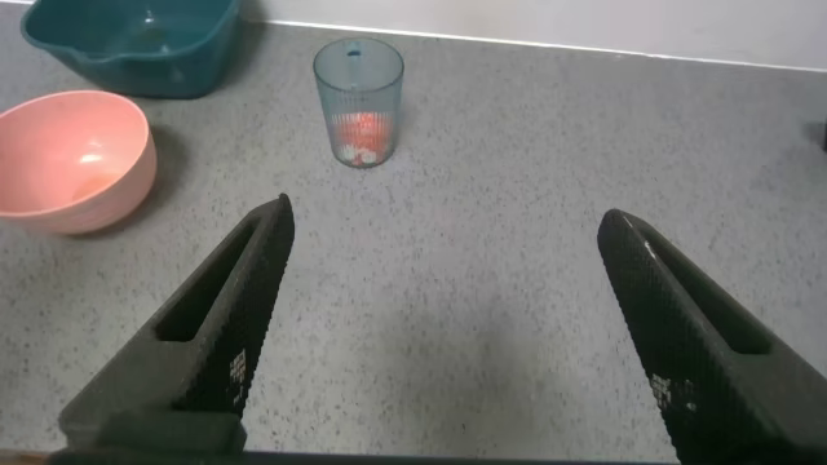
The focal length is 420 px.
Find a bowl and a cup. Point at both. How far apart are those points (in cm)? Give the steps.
Bowl: pixel (67, 158), depth: about 41.3 cm
Cup: pixel (358, 100), depth: about 37.6 cm
Gap in the image plane: about 29.8 cm
Depth gap = 41.3 - 37.6 = 3.7 cm
Straight-line distance = sqrt(gap in the image plane^2 + depth gap^2) = sqrt(29.8^2 + 3.7^2) = 30.0 cm
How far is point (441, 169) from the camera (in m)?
0.466
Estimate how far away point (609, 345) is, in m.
0.366
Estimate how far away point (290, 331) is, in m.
0.357
